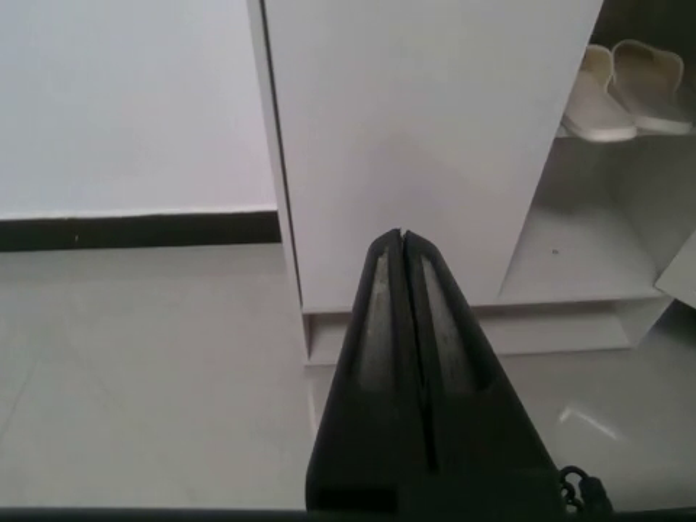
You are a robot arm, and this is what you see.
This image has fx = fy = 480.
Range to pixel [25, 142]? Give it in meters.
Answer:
0.726
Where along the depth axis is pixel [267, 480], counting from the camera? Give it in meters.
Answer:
0.615
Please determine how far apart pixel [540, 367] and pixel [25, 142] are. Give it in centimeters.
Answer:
85.0
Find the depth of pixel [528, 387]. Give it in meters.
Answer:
0.708
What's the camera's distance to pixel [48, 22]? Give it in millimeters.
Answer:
607
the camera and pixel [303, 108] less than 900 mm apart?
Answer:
Yes
